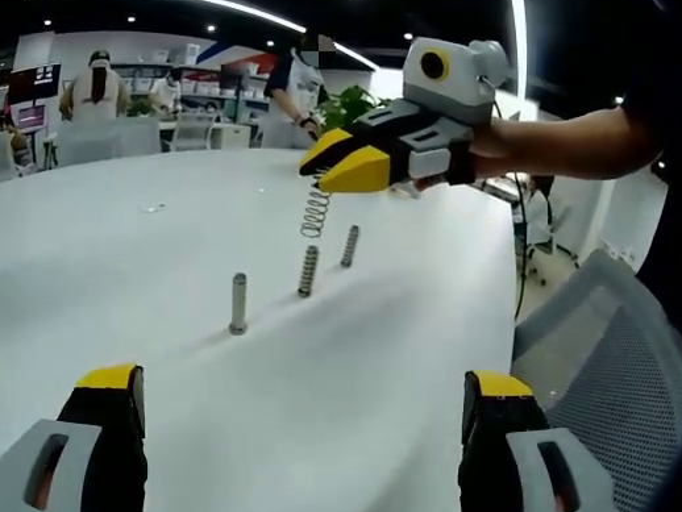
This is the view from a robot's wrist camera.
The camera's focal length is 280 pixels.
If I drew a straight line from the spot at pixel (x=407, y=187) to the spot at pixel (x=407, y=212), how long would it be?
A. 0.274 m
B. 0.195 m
A. 0.274 m
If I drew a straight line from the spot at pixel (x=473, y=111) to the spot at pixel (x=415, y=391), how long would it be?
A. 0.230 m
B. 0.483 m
A. 0.230 m
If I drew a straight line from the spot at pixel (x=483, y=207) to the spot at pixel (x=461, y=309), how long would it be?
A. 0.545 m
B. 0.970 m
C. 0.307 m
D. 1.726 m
B. 0.970 m
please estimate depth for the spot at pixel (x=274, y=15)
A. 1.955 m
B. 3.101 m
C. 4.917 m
B. 3.101 m
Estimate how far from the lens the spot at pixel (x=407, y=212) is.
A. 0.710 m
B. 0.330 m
A. 0.710 m
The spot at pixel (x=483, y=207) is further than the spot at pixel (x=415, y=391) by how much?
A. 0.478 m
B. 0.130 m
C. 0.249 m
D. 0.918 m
D. 0.918 m
